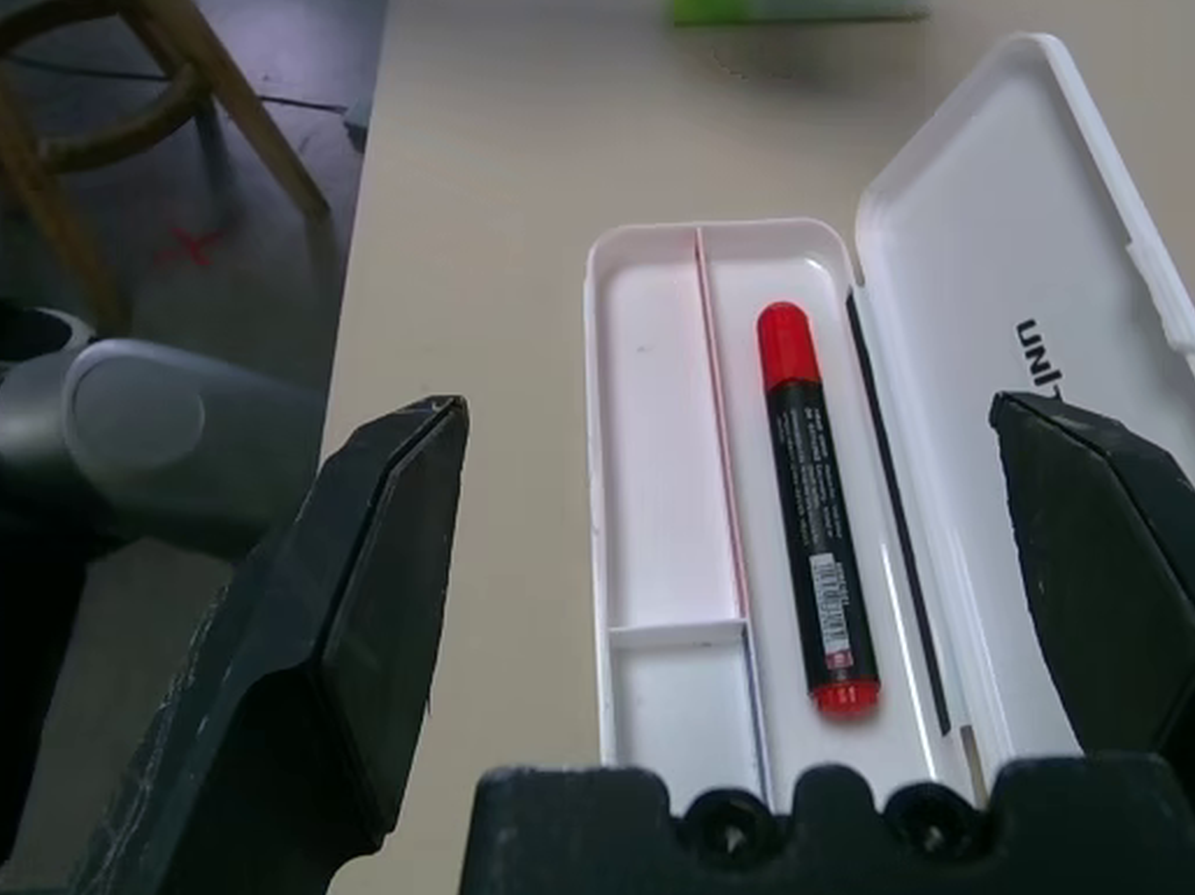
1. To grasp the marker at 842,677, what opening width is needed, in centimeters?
1.6 cm.
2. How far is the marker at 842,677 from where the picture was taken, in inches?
8.8 in.
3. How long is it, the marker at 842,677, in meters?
0.124 m.
